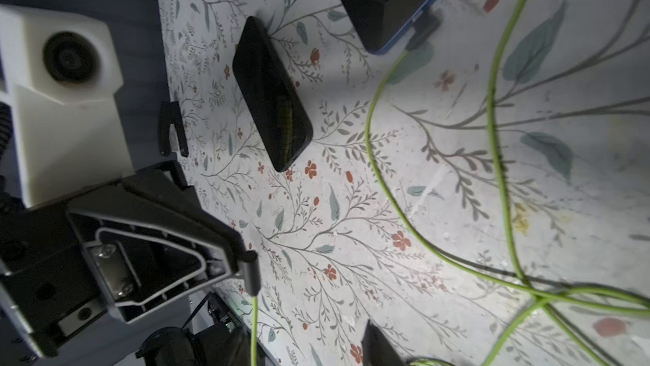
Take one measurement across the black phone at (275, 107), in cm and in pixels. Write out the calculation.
Physical size ≈ 15.0 cm
Edge pixels: (242, 31), (297, 156)
Size in pixels = √((297 - 242)² + (156 - 31)²) = 137 px
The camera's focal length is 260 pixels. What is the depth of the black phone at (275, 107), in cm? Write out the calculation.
Depth = focal length · physical size / size in pixels = 260 · 15.0 / 137 = 28.5 cm
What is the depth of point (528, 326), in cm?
13.8
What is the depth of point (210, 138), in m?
0.424
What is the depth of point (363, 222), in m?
0.212
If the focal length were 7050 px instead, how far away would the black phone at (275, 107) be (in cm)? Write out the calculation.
Depth = focal length · physical size / size in pixels = 7050 · 15.0 / 137 = 771.9 cm
